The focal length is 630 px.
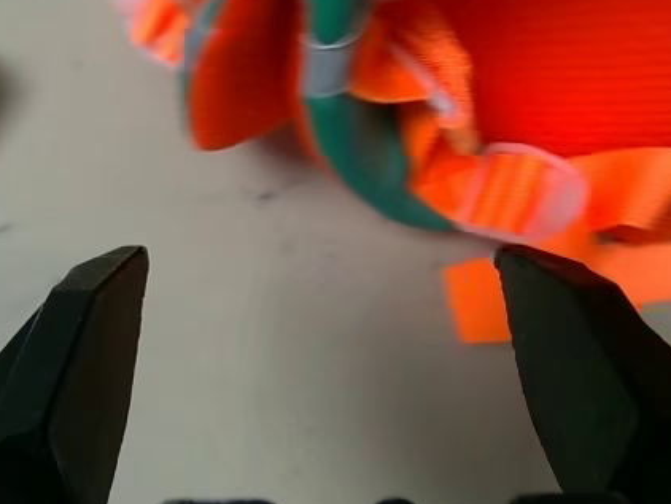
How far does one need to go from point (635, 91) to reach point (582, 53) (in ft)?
0.055

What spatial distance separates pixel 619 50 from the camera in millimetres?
156

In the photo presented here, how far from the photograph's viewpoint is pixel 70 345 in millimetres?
88

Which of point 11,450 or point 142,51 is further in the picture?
point 142,51

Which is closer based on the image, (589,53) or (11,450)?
(11,450)

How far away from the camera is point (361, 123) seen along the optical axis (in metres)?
0.167

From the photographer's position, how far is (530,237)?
0.188 m

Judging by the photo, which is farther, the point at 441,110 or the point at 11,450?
the point at 441,110

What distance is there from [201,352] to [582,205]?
0.138 meters

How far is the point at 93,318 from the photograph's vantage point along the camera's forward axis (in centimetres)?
9.6

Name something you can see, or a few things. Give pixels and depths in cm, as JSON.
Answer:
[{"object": "buckle", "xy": [517, 193], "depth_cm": 18.3}]

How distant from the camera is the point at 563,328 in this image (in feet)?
0.337

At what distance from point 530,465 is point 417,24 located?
15.7 centimetres

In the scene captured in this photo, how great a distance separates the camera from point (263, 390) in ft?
0.748

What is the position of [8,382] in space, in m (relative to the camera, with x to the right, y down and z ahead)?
(-0.044, 0.018, 0.081)

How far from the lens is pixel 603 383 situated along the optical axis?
90 mm

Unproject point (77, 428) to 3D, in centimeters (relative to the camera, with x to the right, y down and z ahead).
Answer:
(-3.6, 2.5, 8.6)

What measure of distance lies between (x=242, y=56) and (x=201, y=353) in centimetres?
12.3
